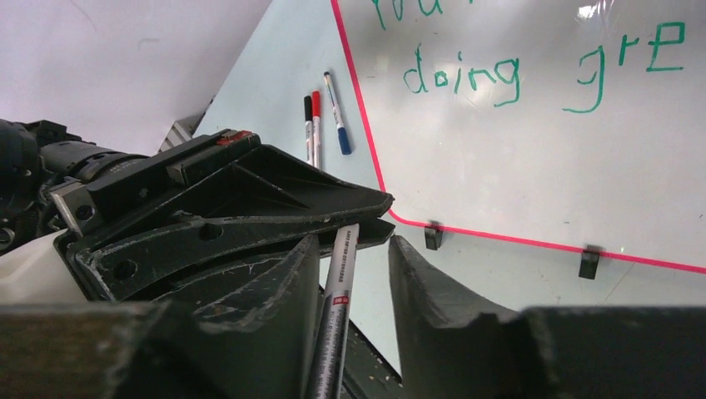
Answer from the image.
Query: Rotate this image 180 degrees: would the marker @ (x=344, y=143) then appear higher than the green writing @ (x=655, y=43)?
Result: yes
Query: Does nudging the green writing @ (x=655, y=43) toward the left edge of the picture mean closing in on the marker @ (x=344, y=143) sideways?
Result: yes
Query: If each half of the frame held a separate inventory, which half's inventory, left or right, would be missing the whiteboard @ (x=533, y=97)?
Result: left
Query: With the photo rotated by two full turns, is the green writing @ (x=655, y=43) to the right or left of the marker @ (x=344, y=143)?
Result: right
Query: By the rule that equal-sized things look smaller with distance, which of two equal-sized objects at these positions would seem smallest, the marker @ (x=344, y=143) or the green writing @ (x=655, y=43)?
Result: the marker
